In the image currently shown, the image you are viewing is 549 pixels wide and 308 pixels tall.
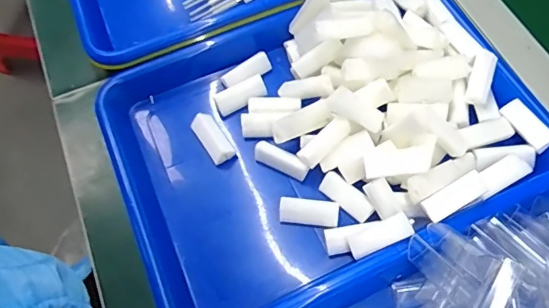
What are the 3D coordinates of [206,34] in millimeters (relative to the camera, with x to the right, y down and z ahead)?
(-61, -108, 435)

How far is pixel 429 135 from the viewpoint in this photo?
0.352 meters

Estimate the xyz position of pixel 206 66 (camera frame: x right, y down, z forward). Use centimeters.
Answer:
(-6.2, -8.0, 44.3)

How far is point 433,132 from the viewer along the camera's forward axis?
0.349m

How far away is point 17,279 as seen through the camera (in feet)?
0.877

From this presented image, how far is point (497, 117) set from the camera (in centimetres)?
38.1

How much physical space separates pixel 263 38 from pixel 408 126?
0.568ft

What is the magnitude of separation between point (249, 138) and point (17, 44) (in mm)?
1117

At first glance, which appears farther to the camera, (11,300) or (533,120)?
(533,120)

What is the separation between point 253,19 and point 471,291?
29.6cm

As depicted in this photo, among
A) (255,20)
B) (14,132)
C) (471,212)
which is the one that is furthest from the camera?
(14,132)

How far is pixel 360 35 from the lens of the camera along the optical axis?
383mm

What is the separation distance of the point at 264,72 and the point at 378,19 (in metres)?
0.117

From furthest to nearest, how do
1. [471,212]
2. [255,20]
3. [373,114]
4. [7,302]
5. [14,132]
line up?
[14,132] > [255,20] > [373,114] > [471,212] > [7,302]

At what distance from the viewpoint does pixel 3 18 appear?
4.119 ft

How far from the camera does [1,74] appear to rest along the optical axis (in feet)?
4.283

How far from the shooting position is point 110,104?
420mm

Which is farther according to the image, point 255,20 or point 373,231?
point 255,20

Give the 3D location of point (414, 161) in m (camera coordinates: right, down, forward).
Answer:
(0.105, 0.006, 0.349)

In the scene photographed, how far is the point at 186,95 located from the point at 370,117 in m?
0.174

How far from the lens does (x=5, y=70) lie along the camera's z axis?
1306 mm

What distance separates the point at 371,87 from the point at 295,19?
10.2cm

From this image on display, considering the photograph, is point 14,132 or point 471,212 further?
point 14,132
